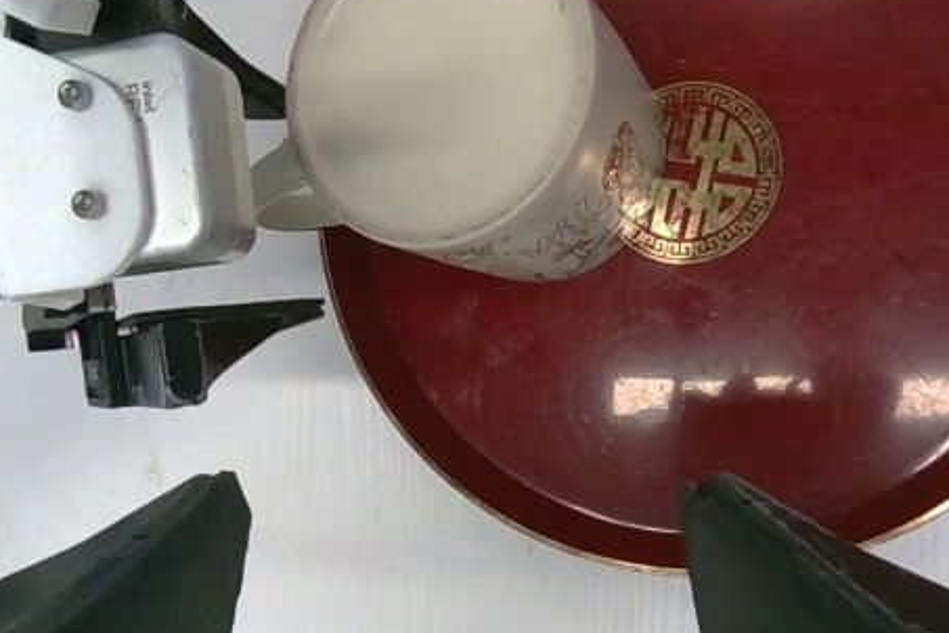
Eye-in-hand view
Along the image's vertical axis, the mug at (x=476, y=141) is displaced from the red tray at (x=895, y=28) in this direction: down.
Since the red tray at (x=895, y=28) won't move, the mug at (x=476, y=141) must go to the right in the image to meet it.
